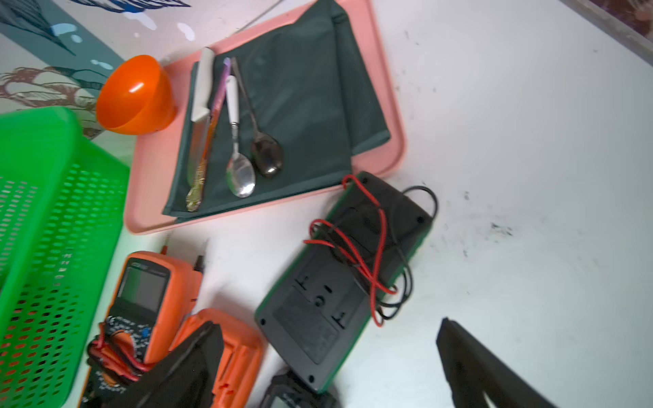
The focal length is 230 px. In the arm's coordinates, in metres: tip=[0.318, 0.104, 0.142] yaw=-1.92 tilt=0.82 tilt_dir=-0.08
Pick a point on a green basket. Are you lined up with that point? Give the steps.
Green basket: at (62, 179)
Going straight down, the gripper lands at: (363, 308)
Gap right in the picture: about -0.303 m
Gap up in the picture: about 0.111 m
Picture right, in the arm's axes = (cos(yaw), sin(yaw)) = (cos(-1.92), sin(-1.92)) = (-0.342, -0.940)
Picture up, in the arm's axes = (-sin(yaw), cos(yaw)) = (0.940, -0.342)
Move = gap right * picture right + gap up * picture up = -0.303 * (-0.342, -0.940) + 0.111 * (0.940, -0.342) = (0.208, 0.247) m
New position = tip + move = (0.318, 0.104) + (0.208, 0.247) = (0.526, 0.351) m
Distance to move = sqrt(0.208^2 + 0.247^2) = 0.323 m
Lined up (within 0.02 m)? 0.323 >= 0.02, so no
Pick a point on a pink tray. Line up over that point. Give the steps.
Pink tray: at (157, 146)
Going straight down, the gripper lands at: (363, 308)
Gap right in the picture: about -0.309 m
Gap up in the picture: about 0.198 m
Picture right, in the arm's axes = (cos(yaw), sin(yaw)) = (cos(-1.92), sin(-1.92)) = (-0.342, -0.940)
Picture up, in the arm's axes = (-sin(yaw), cos(yaw)) = (0.940, -0.342)
Move = gap right * picture right + gap up * picture up = -0.309 * (-0.342, -0.940) + 0.198 * (0.940, -0.342) = (0.292, 0.223) m
New position = tip + move = (0.318, 0.104) + (0.292, 0.223) = (0.610, 0.327) m
Distance to move = sqrt(0.292^2 + 0.223^2) = 0.367 m
Lined up before the move (within 0.02 m)? 0.367 >= 0.02, so no
